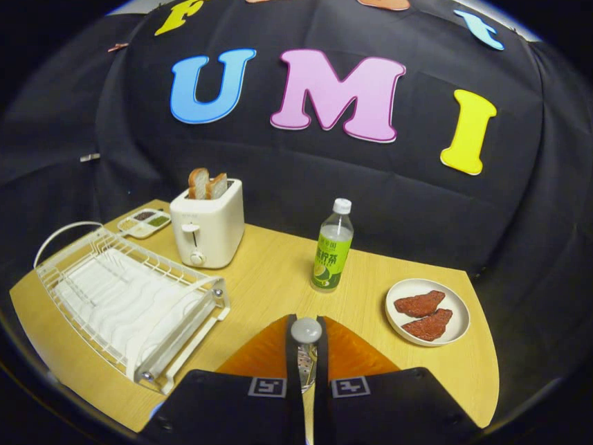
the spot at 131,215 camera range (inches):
24.6
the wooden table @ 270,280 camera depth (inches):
18.3
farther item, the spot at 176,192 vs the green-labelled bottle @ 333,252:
spot at 176,192
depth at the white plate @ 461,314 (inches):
13.6
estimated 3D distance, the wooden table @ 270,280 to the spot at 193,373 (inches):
16.0
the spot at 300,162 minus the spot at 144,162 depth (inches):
-4.6
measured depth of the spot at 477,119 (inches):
17.2
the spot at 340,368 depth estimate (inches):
3.1
